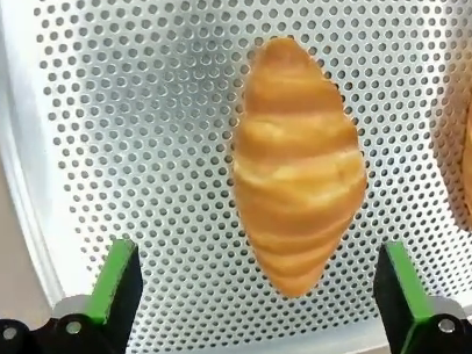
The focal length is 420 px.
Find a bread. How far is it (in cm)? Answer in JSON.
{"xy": [299, 167], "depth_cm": 18.7}
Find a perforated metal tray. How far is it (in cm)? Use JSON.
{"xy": [126, 13], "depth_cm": 19.7}
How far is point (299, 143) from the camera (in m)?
0.188
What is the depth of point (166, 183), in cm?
22.7
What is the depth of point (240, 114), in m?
0.223
